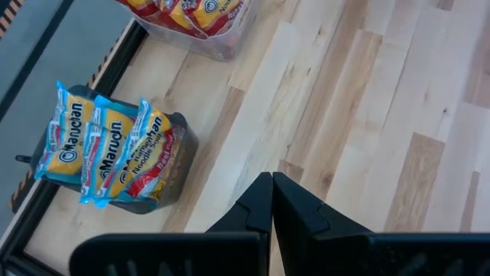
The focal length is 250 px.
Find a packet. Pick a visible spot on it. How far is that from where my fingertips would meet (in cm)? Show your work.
Where the fingertips would meet: at (270, 183), depth: about 11.0 cm
Packet: at (60, 162), depth: about 32.1 cm
Forward = object depth - fingertip depth = 32.1 - 11.0 = 21.1 cm
Right of the fingertips: about -25.5 cm
Down from the fingertips: about 1.0 cm
Total distance = sqrt(forward^2 + right^2 + down^2) = sqrt(21.1^2 + (-25.5)^2 + 1.0^2) = 33.1 cm
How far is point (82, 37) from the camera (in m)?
1.488
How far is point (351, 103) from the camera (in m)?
0.396
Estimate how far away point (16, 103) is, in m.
1.429
